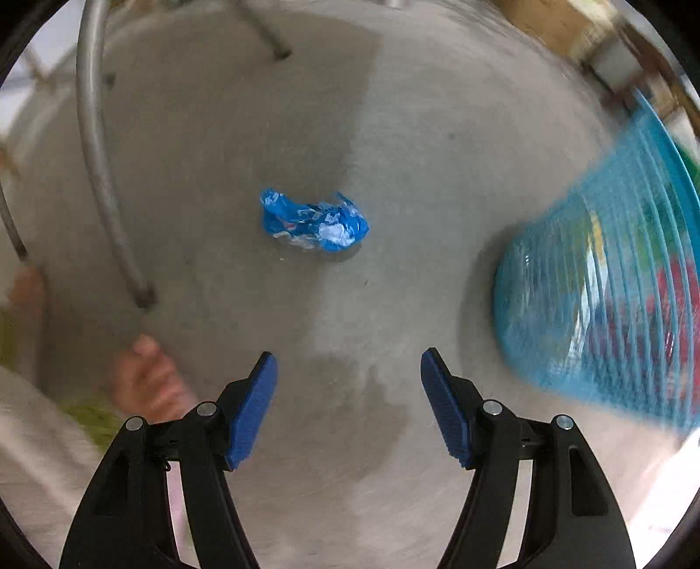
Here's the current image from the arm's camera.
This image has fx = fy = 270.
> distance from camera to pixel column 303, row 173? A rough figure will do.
22 cm.
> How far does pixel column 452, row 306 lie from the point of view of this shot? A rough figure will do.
22 cm.
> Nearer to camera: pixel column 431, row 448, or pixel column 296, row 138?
Pixel column 431, row 448.
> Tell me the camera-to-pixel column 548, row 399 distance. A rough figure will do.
21 cm.
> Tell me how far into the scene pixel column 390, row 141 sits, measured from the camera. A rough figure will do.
24 cm.
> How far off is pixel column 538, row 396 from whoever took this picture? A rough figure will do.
21 cm.
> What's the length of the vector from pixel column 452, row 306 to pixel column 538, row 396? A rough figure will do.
15 cm.
